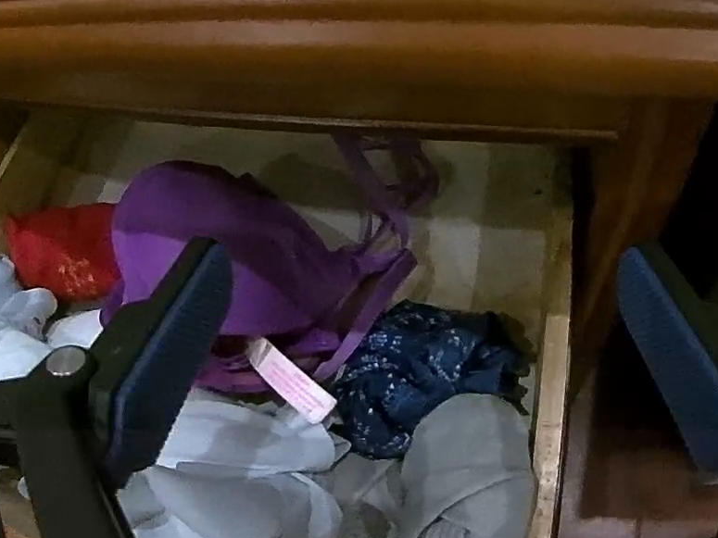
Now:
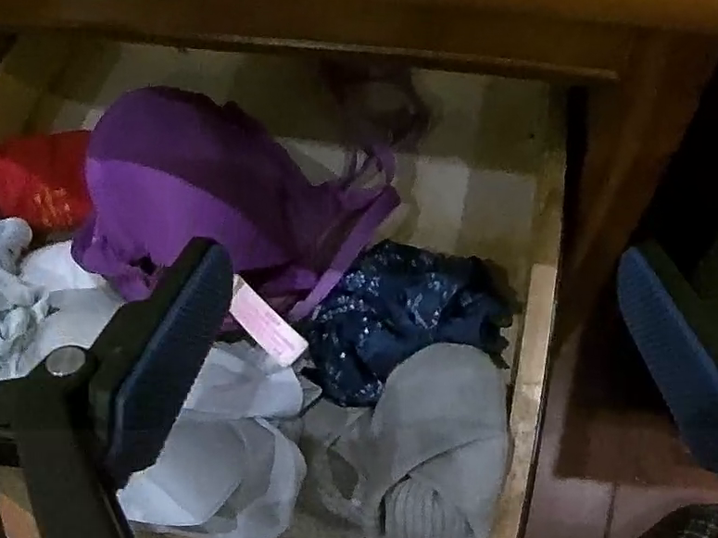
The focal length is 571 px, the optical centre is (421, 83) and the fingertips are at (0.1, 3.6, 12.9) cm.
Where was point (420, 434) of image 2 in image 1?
[449, 479]
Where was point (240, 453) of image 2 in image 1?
[277, 505]
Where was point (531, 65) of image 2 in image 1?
[534, 131]
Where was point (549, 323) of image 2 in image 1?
[565, 368]
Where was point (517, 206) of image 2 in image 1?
[528, 261]
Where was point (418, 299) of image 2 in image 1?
[439, 354]
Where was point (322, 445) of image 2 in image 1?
[354, 497]
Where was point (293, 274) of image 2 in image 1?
[316, 336]
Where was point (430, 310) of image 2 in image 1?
[451, 364]
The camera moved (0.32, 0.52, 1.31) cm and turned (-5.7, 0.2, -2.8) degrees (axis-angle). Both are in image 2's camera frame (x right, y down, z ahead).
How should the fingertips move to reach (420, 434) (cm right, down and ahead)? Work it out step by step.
Match in image 1: (449, 479)
Lens distortion: too large to triangulate
Depth: about 16.2 cm
Right of the camera: about 0.0 cm
Down from the camera: about 11.6 cm
From the fingertips = (right, down, depth) - fingertips = (0.0, 11.6, 16.2) - (0.1, 3.6, 12.9) = (-0.1, 8.0, 3.3) cm
Is that point where the fingertips would close? no
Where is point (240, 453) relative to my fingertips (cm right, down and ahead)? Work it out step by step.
Match in image 1: (277, 505)
Lens distortion: too large to triangulate
Depth: about 14.4 cm
Right of the camera: about -5.7 cm
Down from the camera: about 11.6 cm
From the fingertips = (right, down, depth) - fingertips = (-5.7, 11.6, 14.4) - (0.1, 3.6, 12.9) = (-5.8, 8.0, 1.5) cm
Is that point where the fingertips would close? no
